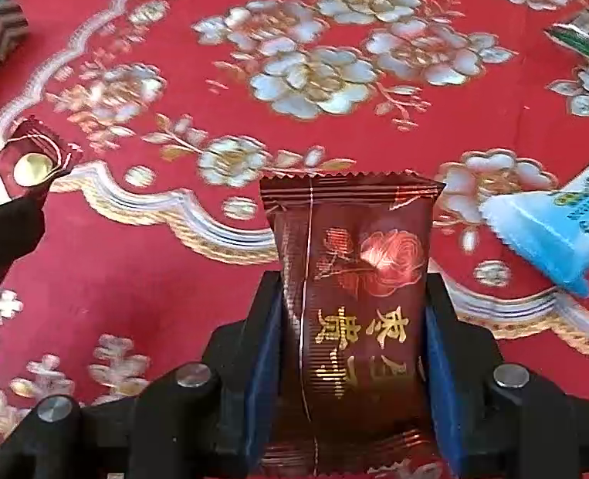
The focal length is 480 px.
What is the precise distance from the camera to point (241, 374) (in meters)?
0.086

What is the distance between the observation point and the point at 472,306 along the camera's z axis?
15.3cm

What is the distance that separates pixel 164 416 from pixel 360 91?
178mm

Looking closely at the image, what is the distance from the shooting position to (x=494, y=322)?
0.148 metres

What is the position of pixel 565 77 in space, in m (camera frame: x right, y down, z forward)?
(0.135, -0.078, 0.200)

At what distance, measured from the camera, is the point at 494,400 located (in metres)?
0.076

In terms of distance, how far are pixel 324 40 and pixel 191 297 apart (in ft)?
0.500

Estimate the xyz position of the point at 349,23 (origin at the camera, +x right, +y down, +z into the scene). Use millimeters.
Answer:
(29, -119, 243)

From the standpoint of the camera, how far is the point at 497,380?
0.252 feet

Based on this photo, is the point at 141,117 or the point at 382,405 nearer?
the point at 382,405

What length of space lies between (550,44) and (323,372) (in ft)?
0.717

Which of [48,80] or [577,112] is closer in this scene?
[577,112]

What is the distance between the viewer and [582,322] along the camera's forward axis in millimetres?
141

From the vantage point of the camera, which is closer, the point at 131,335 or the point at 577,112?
the point at 131,335

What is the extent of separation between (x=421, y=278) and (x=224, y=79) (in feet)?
0.541

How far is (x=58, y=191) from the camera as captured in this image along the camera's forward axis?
207mm

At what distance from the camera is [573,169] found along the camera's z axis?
0.567 ft
